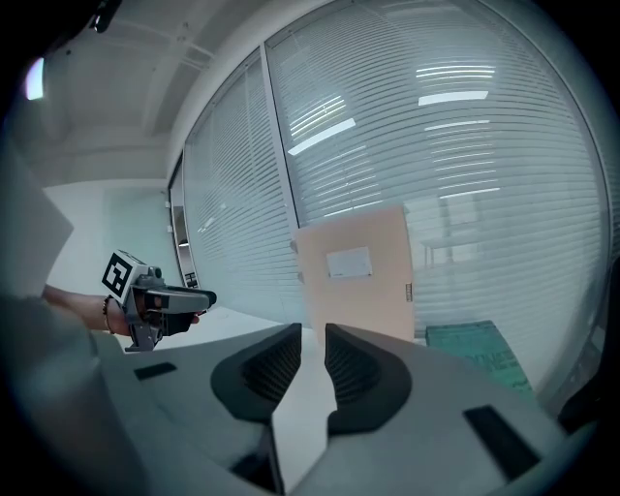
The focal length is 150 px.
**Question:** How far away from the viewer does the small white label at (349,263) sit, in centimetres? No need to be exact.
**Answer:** 28 centimetres

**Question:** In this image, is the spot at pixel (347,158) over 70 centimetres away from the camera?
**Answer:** no

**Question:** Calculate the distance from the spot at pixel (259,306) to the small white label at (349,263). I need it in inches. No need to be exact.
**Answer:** 20 inches

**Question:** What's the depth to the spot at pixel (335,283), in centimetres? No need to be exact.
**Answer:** 30 centimetres

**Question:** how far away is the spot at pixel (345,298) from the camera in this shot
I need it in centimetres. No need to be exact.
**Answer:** 30 centimetres

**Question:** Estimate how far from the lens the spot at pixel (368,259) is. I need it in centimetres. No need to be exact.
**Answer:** 26 centimetres

